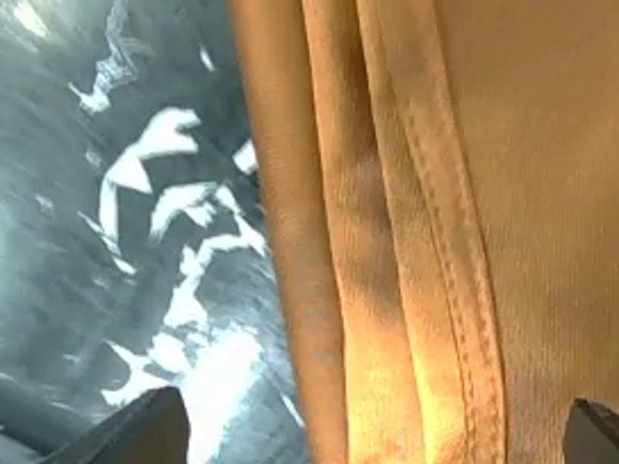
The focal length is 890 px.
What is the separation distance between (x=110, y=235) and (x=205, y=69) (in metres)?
0.042

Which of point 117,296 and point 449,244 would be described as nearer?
point 449,244

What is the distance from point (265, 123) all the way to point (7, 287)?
0.077 metres

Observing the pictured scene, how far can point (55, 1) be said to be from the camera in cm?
16.1

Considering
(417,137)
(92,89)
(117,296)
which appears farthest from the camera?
(117,296)

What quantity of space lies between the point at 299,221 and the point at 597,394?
0.062m

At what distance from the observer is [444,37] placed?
13.3 cm

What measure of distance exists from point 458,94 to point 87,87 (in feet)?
0.232

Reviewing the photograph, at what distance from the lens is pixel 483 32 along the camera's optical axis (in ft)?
0.438

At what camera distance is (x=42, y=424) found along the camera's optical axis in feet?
0.714

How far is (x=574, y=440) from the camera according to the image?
0.139 metres

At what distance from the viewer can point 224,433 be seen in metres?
0.207

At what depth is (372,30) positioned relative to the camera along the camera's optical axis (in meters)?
0.134

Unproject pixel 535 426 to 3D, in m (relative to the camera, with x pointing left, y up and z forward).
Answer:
(-0.041, -0.035, 0.156)

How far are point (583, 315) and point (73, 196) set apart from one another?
3.96 inches

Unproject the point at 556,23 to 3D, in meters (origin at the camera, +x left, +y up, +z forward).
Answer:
(-0.037, 0.031, 0.134)

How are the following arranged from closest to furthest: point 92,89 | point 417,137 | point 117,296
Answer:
point 417,137, point 92,89, point 117,296

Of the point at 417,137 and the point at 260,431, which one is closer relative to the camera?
the point at 417,137

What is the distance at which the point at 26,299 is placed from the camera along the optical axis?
196mm

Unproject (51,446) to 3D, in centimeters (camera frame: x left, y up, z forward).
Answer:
(6.4, -5.4, 22.3)

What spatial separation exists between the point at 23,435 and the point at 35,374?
0.97 inches

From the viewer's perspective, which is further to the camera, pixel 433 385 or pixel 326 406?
pixel 326 406

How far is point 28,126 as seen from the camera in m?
0.175
